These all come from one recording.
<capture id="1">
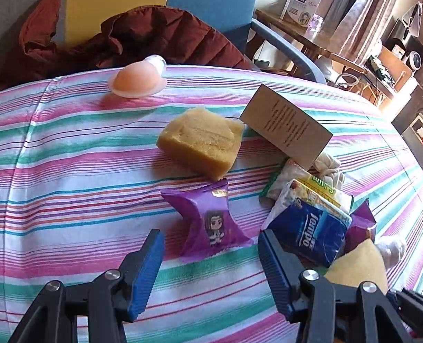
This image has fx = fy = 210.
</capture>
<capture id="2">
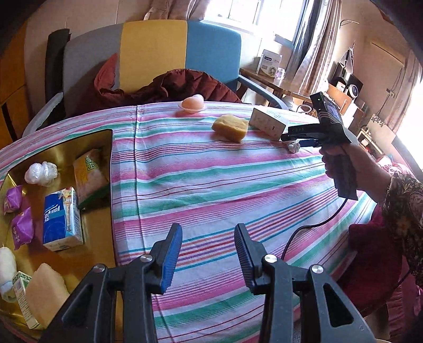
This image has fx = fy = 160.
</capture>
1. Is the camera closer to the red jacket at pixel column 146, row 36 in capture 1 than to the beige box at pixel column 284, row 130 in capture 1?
no
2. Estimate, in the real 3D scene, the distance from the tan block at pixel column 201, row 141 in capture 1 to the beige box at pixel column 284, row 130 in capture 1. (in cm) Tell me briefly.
Around 9.4 cm.
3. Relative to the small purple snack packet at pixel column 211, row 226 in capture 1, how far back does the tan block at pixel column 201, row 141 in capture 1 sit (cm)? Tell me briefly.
4.6 cm behind.
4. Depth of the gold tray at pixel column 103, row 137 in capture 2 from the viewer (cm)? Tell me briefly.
I'd say 21.3 cm.
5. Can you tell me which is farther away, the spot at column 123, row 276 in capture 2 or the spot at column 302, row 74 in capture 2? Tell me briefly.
It's the spot at column 302, row 74 in capture 2.
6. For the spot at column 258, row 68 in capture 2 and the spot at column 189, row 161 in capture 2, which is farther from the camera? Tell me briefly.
Probably the spot at column 258, row 68 in capture 2.
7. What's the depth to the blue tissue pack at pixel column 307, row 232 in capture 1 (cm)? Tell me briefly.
Approximately 15.8 cm.
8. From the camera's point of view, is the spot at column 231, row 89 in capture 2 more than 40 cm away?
yes
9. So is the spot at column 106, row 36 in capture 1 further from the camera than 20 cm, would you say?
yes
